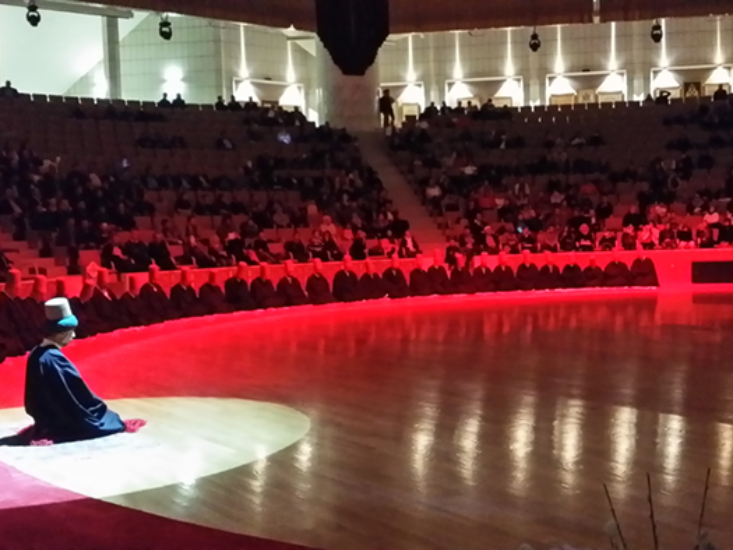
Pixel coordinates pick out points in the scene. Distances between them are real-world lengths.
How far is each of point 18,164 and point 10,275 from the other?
6968 millimetres

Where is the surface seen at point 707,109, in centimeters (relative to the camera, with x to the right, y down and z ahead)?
(801, -389, 2333)

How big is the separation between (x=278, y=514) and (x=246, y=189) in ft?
52.0

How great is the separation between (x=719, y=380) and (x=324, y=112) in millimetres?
20283

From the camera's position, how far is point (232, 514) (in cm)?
437

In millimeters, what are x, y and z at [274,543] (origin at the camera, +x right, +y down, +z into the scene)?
(-357, 1042, 3918)

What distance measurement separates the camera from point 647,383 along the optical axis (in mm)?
7385

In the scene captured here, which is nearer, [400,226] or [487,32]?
[400,226]

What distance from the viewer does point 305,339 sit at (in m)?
11.2

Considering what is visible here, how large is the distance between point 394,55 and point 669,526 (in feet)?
99.9

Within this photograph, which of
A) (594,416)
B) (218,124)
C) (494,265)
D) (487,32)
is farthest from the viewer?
(487,32)

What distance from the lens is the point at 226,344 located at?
36.3 ft

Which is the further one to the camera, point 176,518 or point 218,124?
point 218,124

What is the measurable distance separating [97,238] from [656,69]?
21.7 meters

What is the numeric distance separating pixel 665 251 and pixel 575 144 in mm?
5256

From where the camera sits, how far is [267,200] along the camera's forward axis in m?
19.4

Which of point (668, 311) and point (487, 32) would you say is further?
point (487, 32)

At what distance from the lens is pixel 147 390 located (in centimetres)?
795

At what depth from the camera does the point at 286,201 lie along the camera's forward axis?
64.8 feet

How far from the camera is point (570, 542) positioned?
3784mm

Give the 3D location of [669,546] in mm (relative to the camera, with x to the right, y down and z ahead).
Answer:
(1120, 1005, 3673)

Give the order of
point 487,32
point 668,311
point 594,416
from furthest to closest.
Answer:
point 487,32
point 668,311
point 594,416

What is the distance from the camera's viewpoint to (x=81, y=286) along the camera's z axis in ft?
42.1
